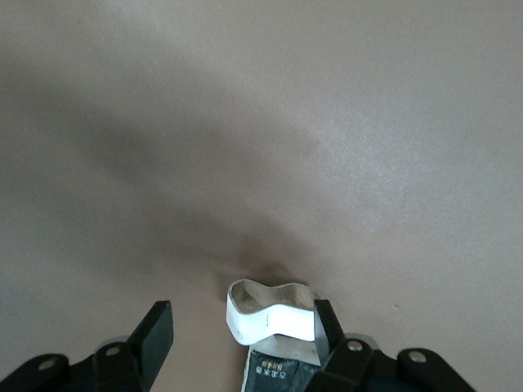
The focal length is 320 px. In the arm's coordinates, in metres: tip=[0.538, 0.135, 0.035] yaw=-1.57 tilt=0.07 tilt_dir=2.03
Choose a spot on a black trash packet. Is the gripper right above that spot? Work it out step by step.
Black trash packet: pixel (279, 371)
Spot straight below the gripper: (243, 308)
Error right in the picture ≈ 0.019 m
Error up in the picture ≈ -0.043 m
Picture right, in the arm's axes = (cos(yaw), sin(yaw)) = (cos(-1.57), sin(-1.57)) = (0.001, -1.000)
Picture up, in the arm's axes = (-sin(yaw), cos(yaw)) = (1.000, 0.001)
Move = error right × picture right + error up × picture up = 0.019 × (0.001, -1.000) + (-0.043) × (1.000, 0.001) = (-0.043, -0.019) m
Goal = tip + move = (0.538, 0.135) + (-0.043, -0.019) = (0.495, 0.116) m
Length of the move = √((-0.043)² + (-0.019)²) = 0.047 m
Lined up (within 0.02 m)? 0.047 ≥ 0.02, so no
